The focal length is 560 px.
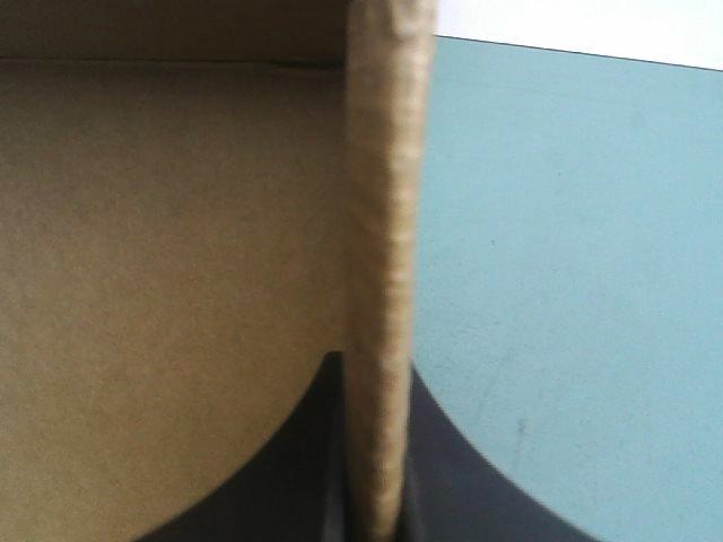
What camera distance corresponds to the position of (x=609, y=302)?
43.4 cm

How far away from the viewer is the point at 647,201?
18.32 inches

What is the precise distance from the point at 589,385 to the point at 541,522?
38.2 centimetres

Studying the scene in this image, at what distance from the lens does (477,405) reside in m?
0.41

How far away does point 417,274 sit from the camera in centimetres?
45.4

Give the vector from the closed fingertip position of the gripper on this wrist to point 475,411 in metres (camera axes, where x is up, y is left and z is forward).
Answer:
(-0.089, -0.082, 0.285)

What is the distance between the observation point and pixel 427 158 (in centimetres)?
49.9

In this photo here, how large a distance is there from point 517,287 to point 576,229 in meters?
0.07

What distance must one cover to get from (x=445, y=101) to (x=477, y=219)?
0.415 ft

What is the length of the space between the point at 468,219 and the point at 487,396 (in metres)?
0.14

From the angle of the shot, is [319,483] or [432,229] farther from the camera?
[432,229]

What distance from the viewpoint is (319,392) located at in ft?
0.32

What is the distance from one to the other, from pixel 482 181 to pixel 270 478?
43.6 centimetres

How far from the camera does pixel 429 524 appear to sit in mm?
62

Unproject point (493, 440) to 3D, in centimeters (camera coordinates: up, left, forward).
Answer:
(-13.9, -9.4, 39.9)

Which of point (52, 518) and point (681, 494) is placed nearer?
point (52, 518)

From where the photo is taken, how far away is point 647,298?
433mm

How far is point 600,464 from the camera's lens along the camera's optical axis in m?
0.39

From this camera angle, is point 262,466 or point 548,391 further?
point 548,391

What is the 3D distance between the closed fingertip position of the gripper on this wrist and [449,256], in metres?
0.34

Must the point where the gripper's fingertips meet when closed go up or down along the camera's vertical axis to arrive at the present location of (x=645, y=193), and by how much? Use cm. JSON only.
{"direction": "up", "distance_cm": 7.5}

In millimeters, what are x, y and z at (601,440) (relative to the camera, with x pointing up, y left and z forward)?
(-137, -169, 394)

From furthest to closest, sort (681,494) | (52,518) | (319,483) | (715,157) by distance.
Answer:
(715,157), (681,494), (52,518), (319,483)

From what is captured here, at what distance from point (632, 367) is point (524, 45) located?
1.031ft

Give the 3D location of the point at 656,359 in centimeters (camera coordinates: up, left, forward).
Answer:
(-8.5, -21.8, 41.4)

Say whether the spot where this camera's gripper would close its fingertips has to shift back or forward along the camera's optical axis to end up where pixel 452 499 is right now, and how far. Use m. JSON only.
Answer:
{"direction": "back", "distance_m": 0.054}

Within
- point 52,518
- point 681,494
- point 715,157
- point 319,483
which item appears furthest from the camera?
point 715,157
